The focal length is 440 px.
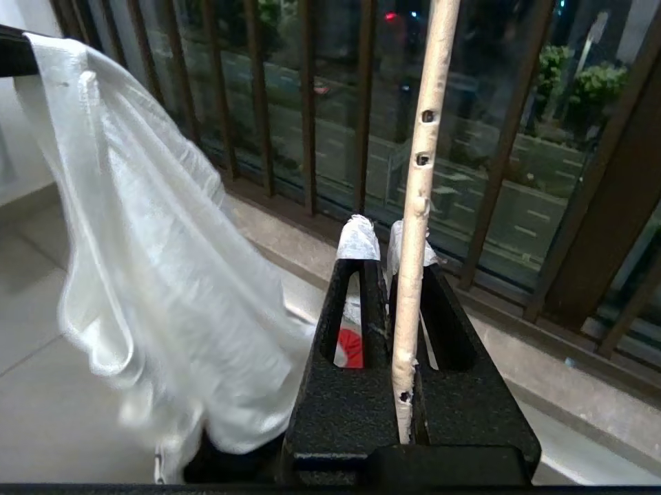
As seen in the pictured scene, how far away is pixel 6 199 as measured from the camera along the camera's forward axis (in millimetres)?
1526

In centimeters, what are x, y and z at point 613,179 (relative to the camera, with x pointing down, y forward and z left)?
(-9.2, 59.1, -38.4)

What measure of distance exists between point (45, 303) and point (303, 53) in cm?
104.7

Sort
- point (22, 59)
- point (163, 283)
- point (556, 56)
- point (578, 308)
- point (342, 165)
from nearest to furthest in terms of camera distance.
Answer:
1. point (22, 59)
2. point (163, 283)
3. point (556, 56)
4. point (578, 308)
5. point (342, 165)

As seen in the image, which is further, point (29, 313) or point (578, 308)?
point (29, 313)

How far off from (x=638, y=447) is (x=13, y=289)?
157.5 centimetres

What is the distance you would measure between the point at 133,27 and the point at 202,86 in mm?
247

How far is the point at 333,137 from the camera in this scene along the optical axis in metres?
0.89

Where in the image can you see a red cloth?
(349, 347)

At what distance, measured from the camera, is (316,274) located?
3.156 ft

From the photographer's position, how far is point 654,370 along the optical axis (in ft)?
2.30

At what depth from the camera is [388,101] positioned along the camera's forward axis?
76.0 cm

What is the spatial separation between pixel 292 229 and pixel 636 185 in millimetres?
699

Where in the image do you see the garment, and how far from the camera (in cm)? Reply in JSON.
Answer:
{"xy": [142, 274], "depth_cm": 32.6}

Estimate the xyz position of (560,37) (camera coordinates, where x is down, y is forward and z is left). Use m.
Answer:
(-0.265, 0.551, -0.290)

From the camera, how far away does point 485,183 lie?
742mm

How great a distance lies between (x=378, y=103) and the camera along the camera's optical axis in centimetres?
77.7

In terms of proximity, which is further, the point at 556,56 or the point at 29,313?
the point at 29,313

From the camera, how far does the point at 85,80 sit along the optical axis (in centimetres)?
26.3
